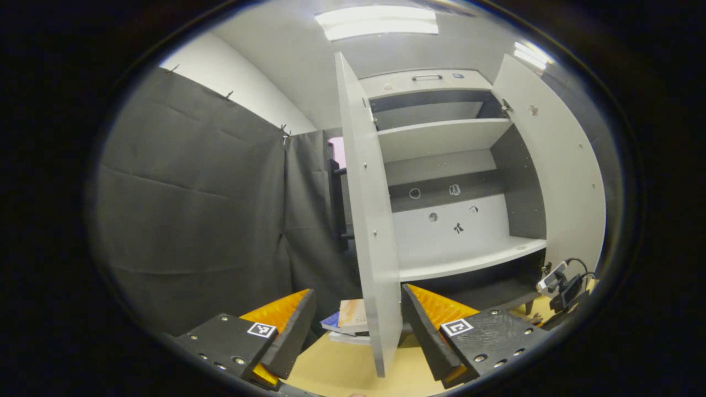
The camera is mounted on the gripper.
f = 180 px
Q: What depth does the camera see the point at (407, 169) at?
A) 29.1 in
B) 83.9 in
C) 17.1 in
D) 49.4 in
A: A
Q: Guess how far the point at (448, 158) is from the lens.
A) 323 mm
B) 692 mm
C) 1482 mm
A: B
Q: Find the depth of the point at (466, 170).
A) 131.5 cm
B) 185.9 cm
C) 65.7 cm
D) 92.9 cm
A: C
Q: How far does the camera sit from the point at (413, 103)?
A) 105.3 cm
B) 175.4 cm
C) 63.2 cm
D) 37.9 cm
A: C
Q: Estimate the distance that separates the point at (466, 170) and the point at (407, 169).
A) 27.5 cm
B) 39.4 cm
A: A
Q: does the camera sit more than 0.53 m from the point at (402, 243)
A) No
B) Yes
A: B
